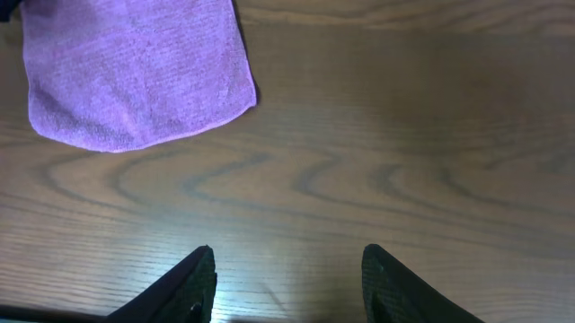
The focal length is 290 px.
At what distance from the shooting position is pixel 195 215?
35.2cm

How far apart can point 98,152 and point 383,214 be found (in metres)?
0.365

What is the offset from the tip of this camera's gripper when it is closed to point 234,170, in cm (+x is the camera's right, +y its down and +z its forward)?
(-6.1, -2.2, 26.4)

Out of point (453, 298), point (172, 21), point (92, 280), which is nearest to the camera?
point (453, 298)

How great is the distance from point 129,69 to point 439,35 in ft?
1.350

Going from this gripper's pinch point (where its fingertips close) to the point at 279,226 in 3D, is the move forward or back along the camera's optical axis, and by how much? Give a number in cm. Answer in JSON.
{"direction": "forward", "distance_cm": 25.0}

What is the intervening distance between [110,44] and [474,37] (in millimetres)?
485

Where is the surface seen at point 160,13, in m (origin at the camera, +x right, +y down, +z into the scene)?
(-0.172, -0.204, 0.400)

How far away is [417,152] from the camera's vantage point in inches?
13.83

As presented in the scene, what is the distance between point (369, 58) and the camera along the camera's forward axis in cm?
37.4

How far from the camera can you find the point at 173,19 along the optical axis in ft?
1.303

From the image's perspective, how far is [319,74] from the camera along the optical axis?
1.228ft

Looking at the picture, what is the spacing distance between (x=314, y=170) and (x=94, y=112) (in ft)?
0.979

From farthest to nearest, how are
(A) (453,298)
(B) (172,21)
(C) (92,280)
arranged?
(B) (172,21), (C) (92,280), (A) (453,298)

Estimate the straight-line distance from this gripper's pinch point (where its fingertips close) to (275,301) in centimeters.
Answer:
26.9

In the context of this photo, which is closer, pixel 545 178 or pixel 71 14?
pixel 545 178

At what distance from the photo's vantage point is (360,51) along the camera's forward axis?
0.376 m

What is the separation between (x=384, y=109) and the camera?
362 mm

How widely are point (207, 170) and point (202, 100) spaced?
90mm

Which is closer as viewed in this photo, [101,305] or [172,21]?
[101,305]

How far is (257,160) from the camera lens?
36.0 cm

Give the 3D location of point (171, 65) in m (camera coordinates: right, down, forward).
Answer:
(-0.152, -0.126, 0.387)

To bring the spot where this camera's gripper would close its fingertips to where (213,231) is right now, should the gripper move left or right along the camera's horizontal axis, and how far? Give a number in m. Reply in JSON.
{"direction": "left", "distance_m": 0.085}

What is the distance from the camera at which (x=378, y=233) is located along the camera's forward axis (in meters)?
0.338

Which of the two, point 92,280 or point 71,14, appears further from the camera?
point 71,14

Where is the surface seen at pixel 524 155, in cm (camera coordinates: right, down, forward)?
(28.6, -0.5, 34.4)

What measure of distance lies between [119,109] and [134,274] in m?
0.208
